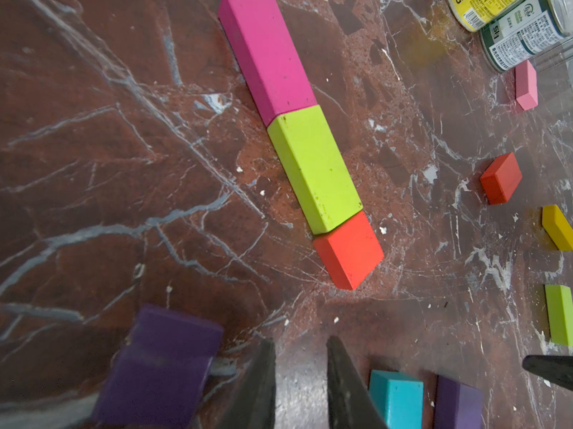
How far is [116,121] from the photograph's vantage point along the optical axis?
10.1cm

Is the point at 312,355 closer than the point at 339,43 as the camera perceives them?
Yes

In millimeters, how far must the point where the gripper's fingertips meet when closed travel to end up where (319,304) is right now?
36

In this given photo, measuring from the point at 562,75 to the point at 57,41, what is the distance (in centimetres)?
79.2

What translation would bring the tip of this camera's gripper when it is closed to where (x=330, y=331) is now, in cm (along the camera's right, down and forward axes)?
(1.8, 0.9, 3.4)

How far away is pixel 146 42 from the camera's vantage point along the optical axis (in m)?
0.111

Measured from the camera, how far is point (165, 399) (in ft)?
0.267

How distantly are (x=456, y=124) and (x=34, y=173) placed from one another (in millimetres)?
296

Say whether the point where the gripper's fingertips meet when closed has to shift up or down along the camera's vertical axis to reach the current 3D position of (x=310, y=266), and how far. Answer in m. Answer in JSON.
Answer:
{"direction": "up", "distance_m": 0.024}

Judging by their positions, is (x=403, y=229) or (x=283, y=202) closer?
(x=283, y=202)

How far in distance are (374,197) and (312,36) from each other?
0.108 meters

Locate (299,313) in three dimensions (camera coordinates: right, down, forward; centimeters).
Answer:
(0.7, 4.8, 12.3)

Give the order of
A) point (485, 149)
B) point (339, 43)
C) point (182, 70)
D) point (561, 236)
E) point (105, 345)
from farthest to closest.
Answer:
point (561, 236) > point (485, 149) > point (339, 43) > point (182, 70) > point (105, 345)

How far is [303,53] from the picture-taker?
15.1 centimetres

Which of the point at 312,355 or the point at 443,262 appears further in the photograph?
the point at 443,262

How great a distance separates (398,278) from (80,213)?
16.9 cm

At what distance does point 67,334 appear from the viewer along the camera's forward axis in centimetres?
8.5

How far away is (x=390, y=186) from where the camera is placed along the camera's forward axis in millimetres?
169

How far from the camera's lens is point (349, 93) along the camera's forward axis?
6.47 inches

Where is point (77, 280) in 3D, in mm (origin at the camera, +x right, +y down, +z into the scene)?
(-72, 22, 89)

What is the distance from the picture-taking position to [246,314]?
111 mm

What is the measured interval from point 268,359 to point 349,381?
0.091 feet

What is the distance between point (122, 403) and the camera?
0.252ft

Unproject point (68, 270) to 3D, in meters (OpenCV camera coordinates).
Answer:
(-0.075, 0.018, 0.088)

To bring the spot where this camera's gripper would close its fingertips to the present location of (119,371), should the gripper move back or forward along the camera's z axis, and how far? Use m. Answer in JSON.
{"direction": "back", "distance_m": 0.018}

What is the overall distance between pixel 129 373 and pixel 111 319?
0.022 metres

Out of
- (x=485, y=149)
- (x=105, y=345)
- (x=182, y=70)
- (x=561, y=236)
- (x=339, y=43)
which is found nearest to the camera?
(x=105, y=345)
